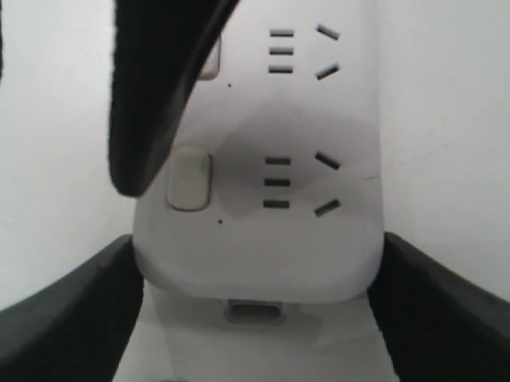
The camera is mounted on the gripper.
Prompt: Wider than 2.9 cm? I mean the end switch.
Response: no

